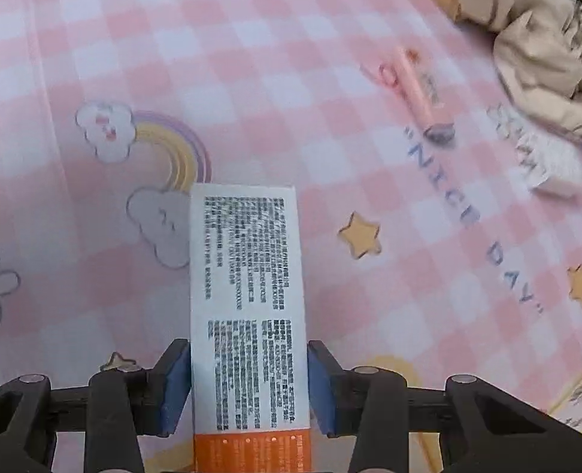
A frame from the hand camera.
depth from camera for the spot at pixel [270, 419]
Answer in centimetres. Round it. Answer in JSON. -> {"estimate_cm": 12}
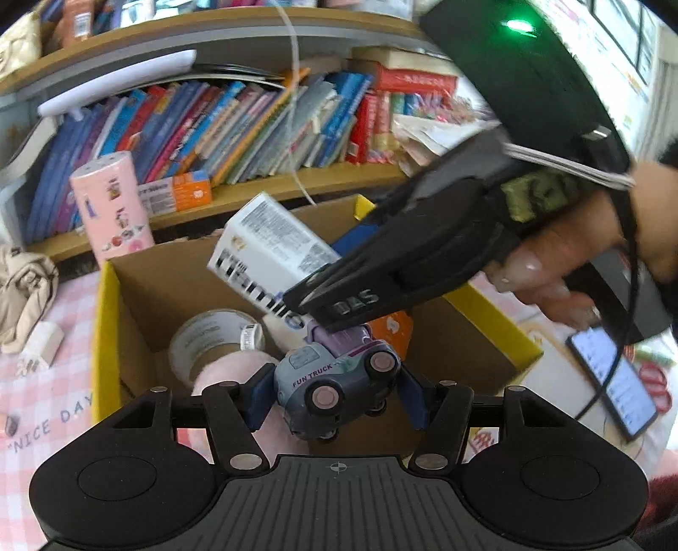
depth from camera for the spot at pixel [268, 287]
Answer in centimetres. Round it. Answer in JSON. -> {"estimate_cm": 20}
